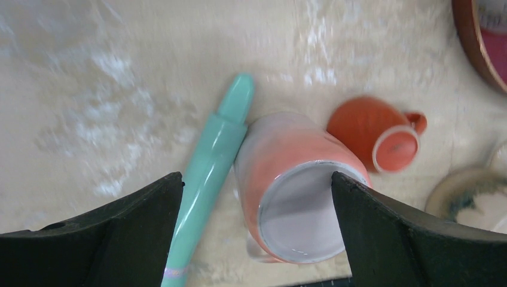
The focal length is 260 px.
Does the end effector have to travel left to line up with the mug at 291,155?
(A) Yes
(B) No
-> (B) No
